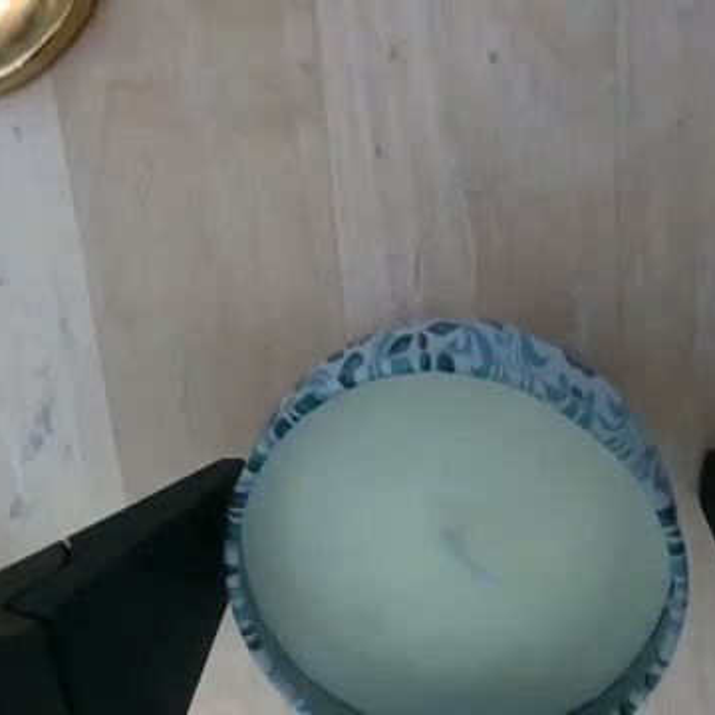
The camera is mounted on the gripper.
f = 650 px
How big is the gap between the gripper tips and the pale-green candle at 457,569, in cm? Roughly 2.2 cm.
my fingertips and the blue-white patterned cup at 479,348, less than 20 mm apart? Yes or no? No
